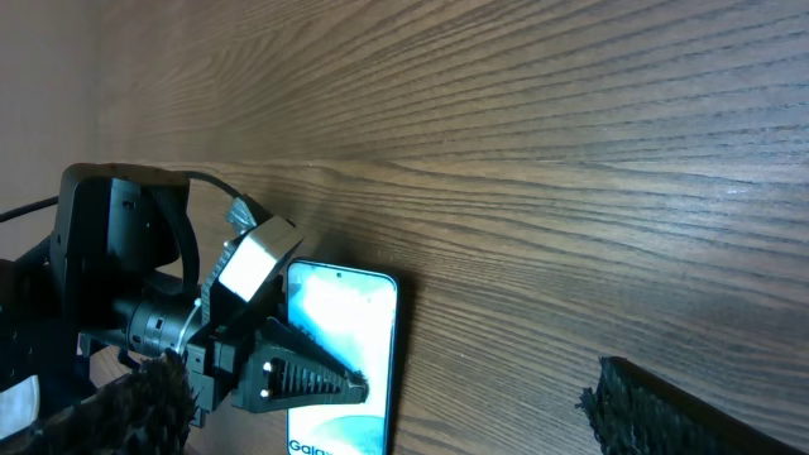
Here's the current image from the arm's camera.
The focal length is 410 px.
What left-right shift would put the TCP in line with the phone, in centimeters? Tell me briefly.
I'd say 3.9cm to the left.
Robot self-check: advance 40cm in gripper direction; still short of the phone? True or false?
false
